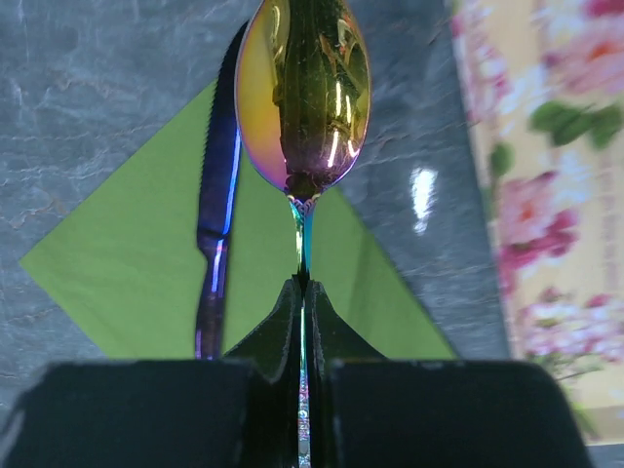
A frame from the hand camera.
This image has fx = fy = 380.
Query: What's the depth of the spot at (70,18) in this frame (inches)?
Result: approximately 7.3 in
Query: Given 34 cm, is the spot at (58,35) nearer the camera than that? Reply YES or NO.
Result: YES
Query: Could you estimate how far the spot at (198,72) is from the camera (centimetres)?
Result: approximately 18.5 cm
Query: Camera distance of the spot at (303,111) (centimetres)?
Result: approximately 11.3 cm
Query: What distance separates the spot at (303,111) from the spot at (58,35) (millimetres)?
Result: approximately 161 mm
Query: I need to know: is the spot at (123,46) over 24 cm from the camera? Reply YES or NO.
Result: NO
